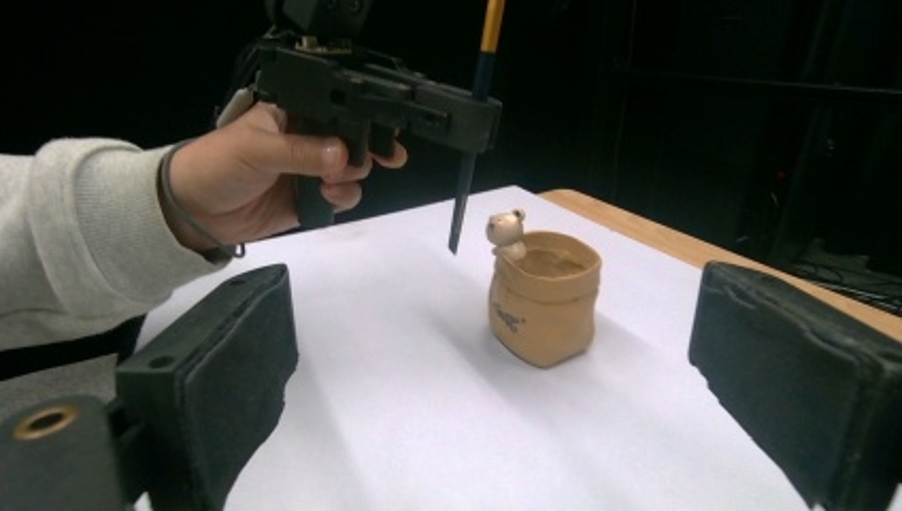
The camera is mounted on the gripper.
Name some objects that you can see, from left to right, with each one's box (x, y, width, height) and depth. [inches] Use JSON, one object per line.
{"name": "white paper sheet", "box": [140, 187, 666, 324], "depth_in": 12.5}
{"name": "tan bear pot", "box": [489, 232, 113, 136], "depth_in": 12.4}

